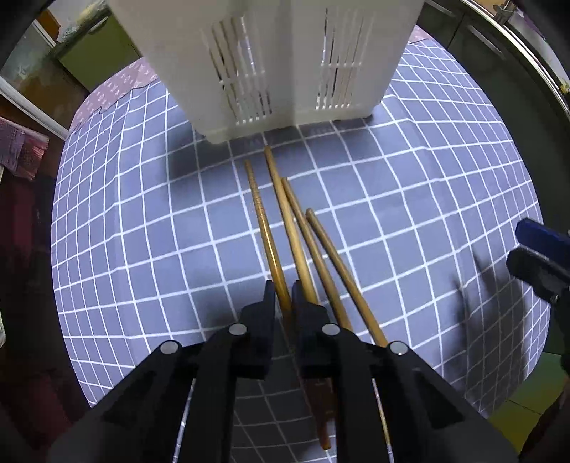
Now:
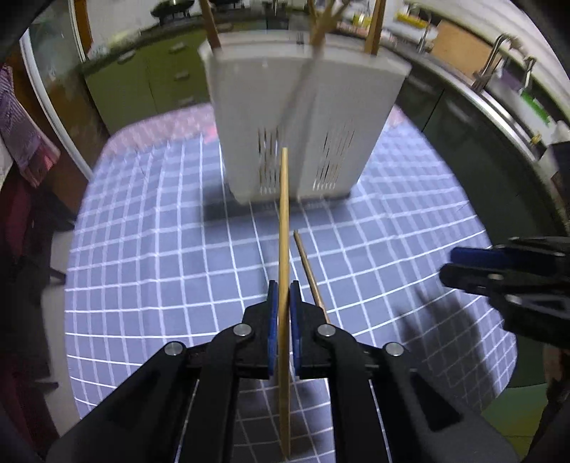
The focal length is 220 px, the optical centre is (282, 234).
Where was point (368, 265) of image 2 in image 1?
[404, 222]
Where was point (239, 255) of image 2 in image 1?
[220, 218]
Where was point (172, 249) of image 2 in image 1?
[138, 224]
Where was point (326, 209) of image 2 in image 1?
[340, 138]
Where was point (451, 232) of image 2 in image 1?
[502, 176]
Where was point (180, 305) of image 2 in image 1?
[154, 296]
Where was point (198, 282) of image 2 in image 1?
[172, 263]
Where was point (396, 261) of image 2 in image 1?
[441, 216]
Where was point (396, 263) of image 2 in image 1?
[441, 219]
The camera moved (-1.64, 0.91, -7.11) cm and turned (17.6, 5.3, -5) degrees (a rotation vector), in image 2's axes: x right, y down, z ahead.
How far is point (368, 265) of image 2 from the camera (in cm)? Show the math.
Same point in image 1: (404, 222)
Lens distortion: too large to triangulate
Depth ≈ 20.7 cm
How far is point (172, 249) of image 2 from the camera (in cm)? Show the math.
Same point in image 1: (138, 224)
Lens distortion: too large to triangulate
Depth ≈ 20.4 cm
